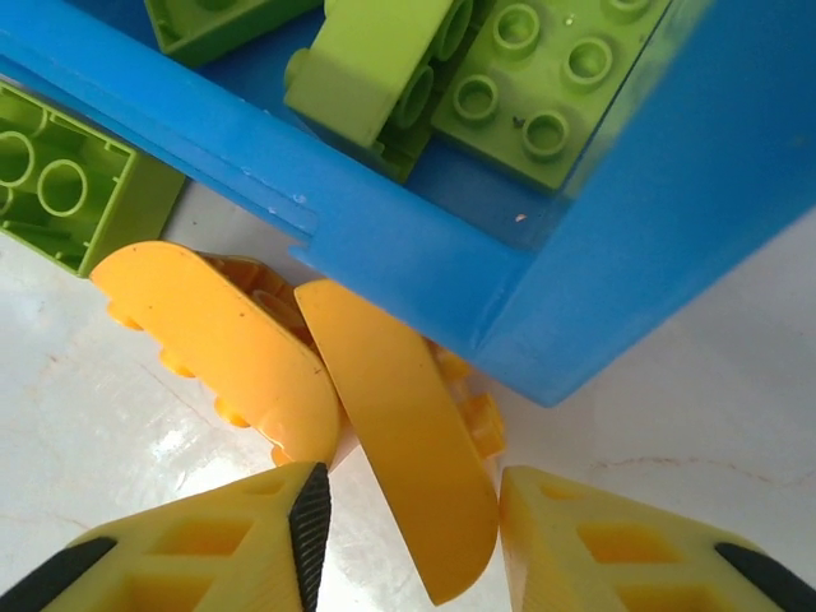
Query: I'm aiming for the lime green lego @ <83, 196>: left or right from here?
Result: left
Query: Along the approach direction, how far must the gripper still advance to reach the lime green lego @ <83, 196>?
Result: 4.1 cm
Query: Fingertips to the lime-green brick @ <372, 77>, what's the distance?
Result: 7.4 cm
